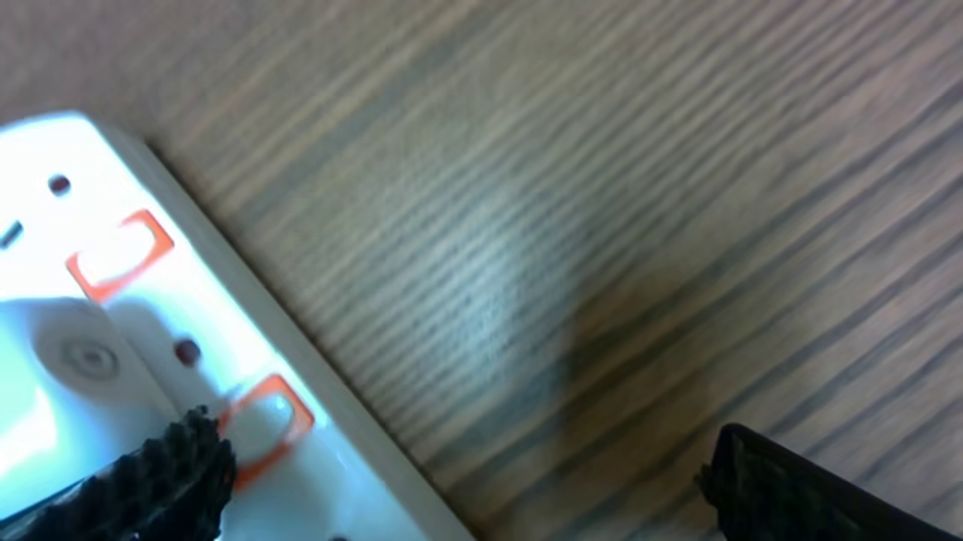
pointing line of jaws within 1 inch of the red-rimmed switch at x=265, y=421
nope

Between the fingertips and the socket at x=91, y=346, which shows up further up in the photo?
the socket at x=91, y=346

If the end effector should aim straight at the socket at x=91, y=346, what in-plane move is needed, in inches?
2.8 inches to the left; 0.8 inches up

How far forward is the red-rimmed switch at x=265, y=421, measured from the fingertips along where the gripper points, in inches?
0.4 inches

